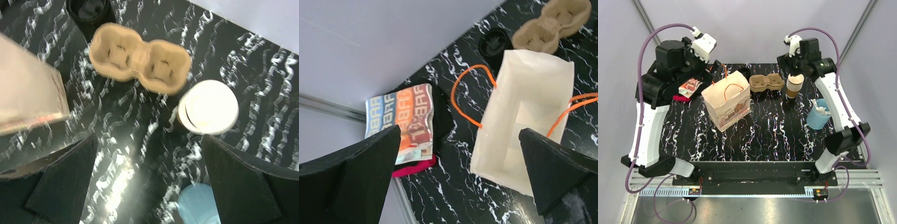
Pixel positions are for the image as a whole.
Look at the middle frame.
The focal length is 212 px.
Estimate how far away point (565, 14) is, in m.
0.581
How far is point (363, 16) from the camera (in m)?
0.525
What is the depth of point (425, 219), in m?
0.608
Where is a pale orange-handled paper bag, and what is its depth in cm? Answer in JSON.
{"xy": [527, 108], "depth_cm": 57.8}
